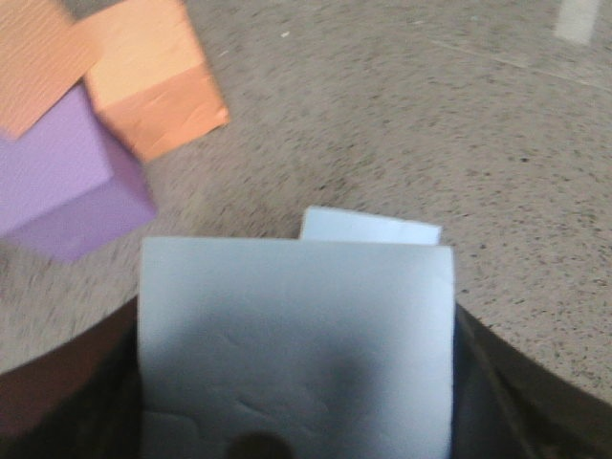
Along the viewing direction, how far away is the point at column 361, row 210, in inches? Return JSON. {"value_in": 10.9}
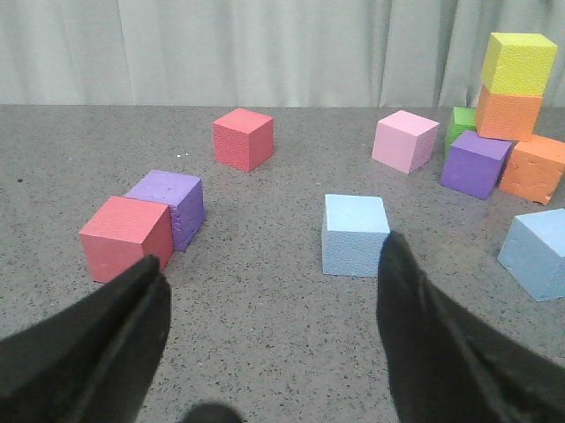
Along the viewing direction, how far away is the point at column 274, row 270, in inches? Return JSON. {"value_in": 17.5}
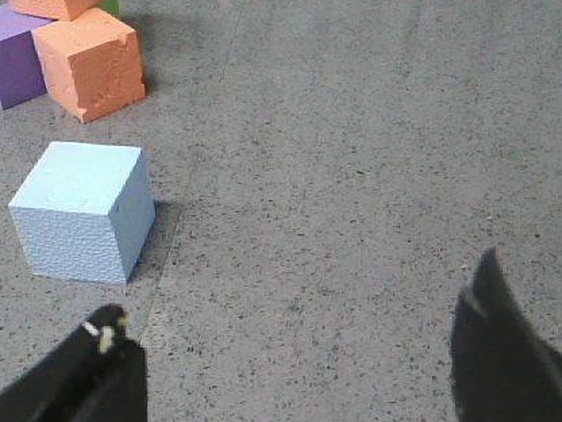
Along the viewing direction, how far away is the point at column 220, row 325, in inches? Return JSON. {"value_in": 15.2}
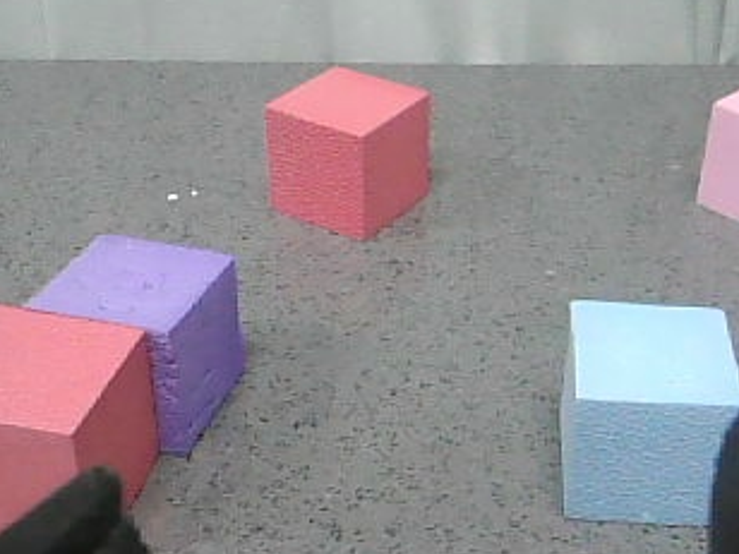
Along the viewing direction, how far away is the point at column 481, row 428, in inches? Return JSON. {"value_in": 18.9}
